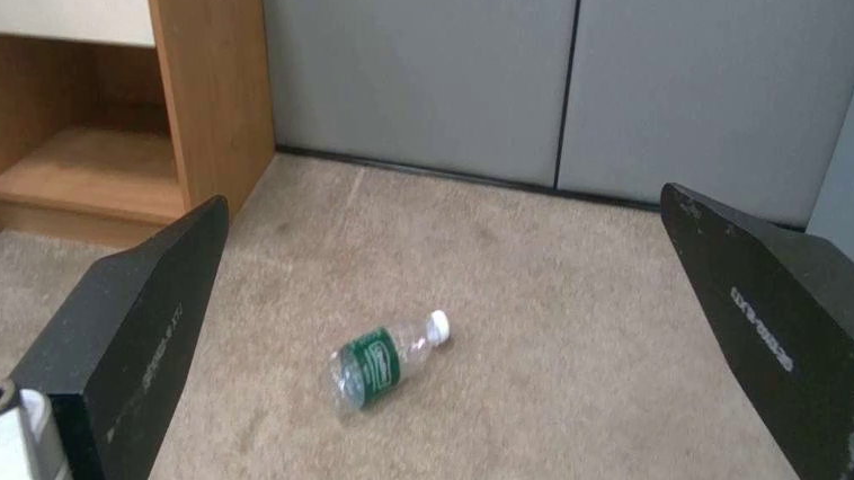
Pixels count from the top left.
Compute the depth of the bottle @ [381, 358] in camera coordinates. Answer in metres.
0.663
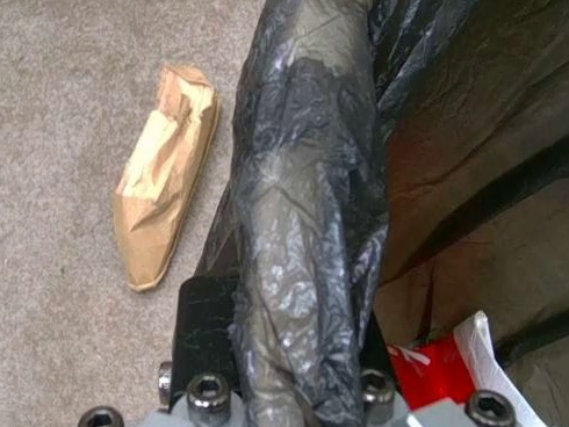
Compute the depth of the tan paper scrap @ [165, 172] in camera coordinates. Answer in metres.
0.574
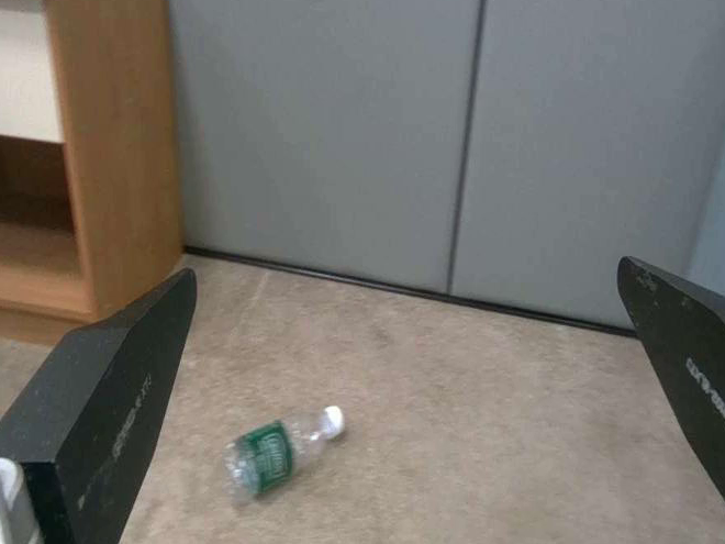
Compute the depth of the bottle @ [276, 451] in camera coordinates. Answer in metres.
0.676
